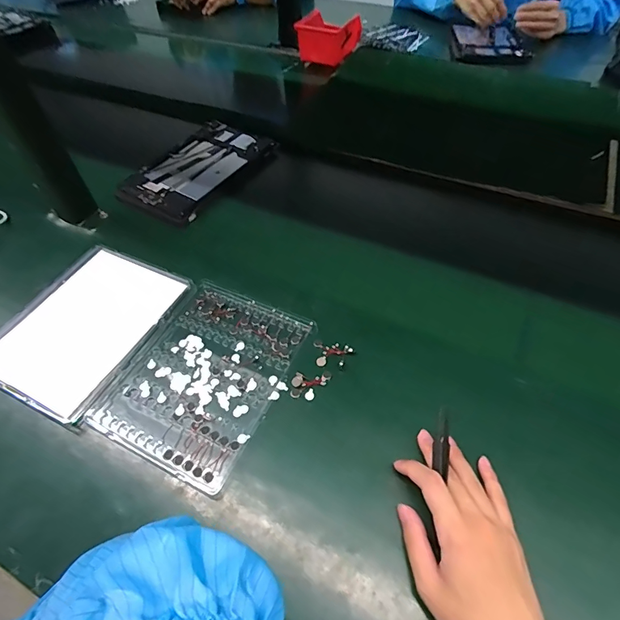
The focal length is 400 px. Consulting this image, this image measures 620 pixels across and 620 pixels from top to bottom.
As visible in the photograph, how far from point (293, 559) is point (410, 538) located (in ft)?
0.33

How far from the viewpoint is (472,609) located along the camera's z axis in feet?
0.93

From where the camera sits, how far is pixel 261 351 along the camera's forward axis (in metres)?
0.46

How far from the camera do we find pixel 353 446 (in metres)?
0.39

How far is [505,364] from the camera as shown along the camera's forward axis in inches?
17.44

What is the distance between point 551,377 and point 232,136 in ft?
2.10

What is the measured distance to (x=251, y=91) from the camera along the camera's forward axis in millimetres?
1489

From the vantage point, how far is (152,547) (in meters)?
0.17

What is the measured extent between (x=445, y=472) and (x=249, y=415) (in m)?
0.20

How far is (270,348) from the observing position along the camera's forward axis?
463 millimetres

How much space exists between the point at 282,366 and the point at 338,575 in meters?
0.20

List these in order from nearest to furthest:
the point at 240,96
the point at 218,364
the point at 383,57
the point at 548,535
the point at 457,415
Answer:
the point at 548,535, the point at 457,415, the point at 218,364, the point at 383,57, the point at 240,96

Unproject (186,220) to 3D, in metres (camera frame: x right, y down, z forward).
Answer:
(-0.190, -0.137, 0.615)

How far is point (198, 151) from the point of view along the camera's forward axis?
712 millimetres

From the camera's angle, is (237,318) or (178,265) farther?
(178,265)

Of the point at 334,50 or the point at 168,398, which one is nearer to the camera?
the point at 168,398

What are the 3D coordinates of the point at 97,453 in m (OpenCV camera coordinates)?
(-0.214, 0.144, 0.403)

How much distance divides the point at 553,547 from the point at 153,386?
40.2 cm

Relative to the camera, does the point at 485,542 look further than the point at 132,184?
No

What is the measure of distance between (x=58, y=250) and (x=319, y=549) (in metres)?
0.54

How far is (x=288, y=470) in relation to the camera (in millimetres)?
385

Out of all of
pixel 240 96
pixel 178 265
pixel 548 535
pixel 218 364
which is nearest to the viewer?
pixel 548 535

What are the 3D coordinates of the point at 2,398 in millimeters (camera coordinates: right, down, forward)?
(-349, 100, 454)
